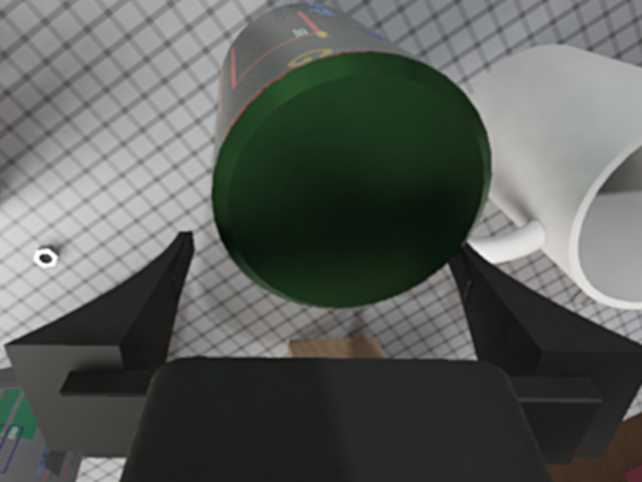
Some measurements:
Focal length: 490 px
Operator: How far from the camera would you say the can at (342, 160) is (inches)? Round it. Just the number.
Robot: 5
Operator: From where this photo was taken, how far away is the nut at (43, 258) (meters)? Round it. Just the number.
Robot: 0.24
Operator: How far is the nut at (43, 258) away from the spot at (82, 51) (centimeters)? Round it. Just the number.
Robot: 11
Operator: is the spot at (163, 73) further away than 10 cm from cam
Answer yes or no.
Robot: yes
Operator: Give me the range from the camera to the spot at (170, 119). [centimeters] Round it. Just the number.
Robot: 21
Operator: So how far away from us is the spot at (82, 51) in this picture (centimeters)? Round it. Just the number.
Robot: 19
